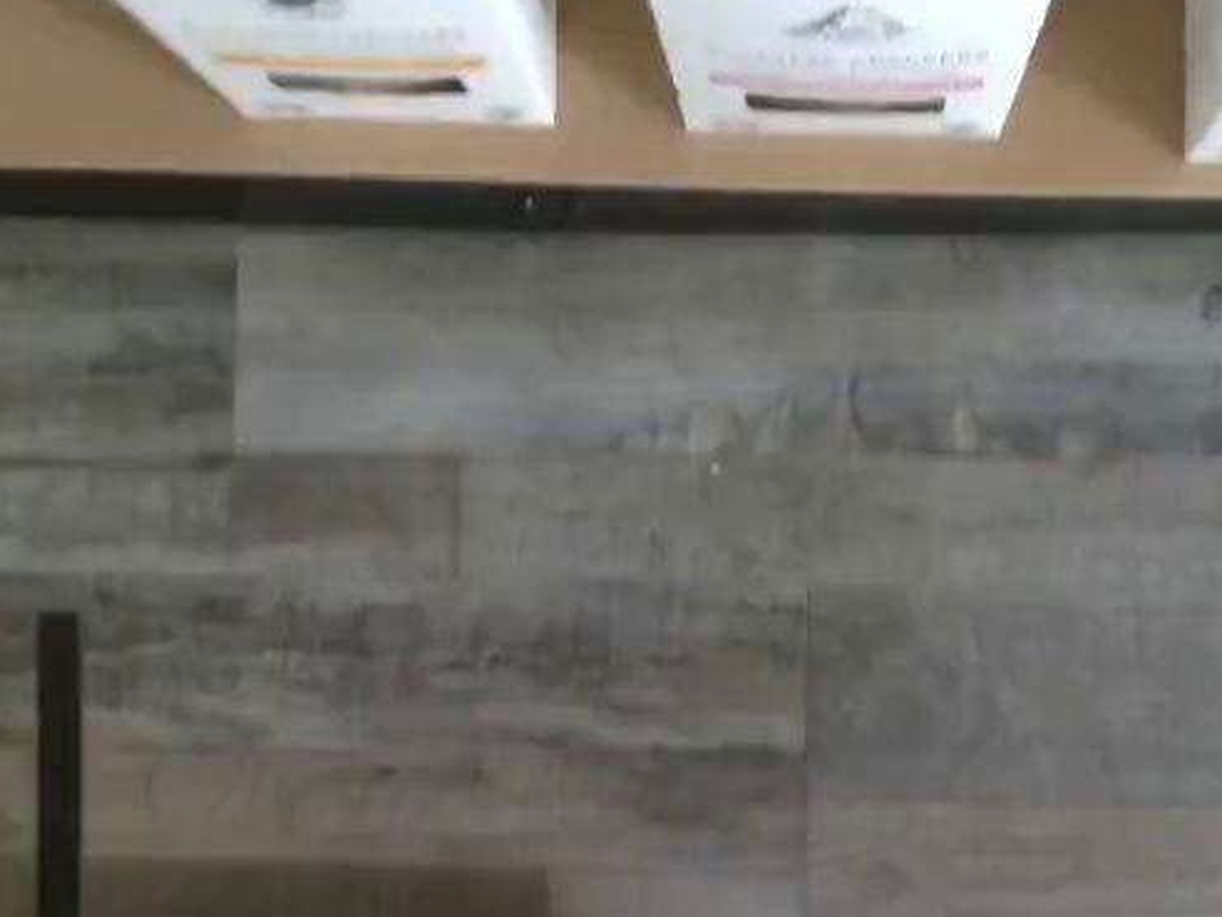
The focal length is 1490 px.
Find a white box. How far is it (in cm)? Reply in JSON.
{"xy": [801, 31], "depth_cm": 46.3}
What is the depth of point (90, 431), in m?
0.646
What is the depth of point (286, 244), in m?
0.647
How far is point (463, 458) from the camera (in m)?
0.641
